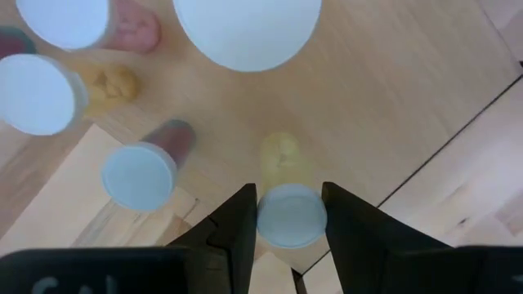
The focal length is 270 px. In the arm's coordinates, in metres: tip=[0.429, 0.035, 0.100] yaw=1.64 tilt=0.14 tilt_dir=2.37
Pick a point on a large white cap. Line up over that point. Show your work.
Large white cap: pixel (249, 33)
Spot straight below the gripper: (288, 195)
Error right in the picture ~ -0.015 m
Error up in the picture ~ 0.060 m
Picture right, in the arm's axes = (cos(yaw), sin(yaw)) = (cos(1.64), sin(1.64)) = (-0.069, 0.998)
Picture up, in the arm's axes = (-sin(yaw), cos(yaw)) = (-0.998, -0.069)
Move = error right * picture right + error up * picture up = -0.015 * (-0.069, 0.998) + 0.060 * (-0.998, -0.069) = (-0.059, -0.019) m
Goal = tip + move = (0.429, 0.035) + (-0.059, -0.019) = (0.370, 0.016) m
Length of the move = sqrt((-0.059)**2 + (-0.019)**2) = 0.062 m
Already lined up (within 0.02 m)? 0.062 >= 0.02, so no
